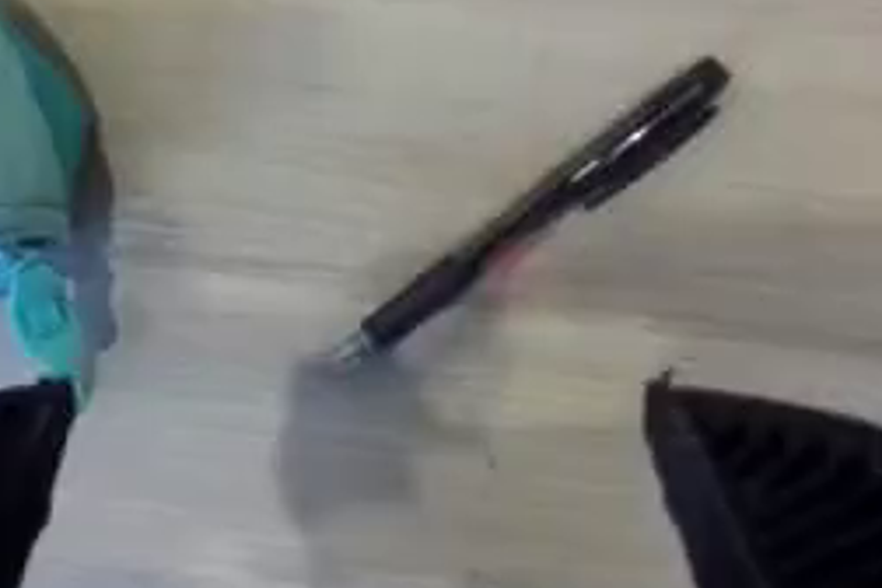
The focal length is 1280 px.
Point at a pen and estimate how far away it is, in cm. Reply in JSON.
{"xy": [544, 211], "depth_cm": 37.2}
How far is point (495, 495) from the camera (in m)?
0.380
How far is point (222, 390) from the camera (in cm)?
39.0
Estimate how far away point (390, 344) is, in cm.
37.7
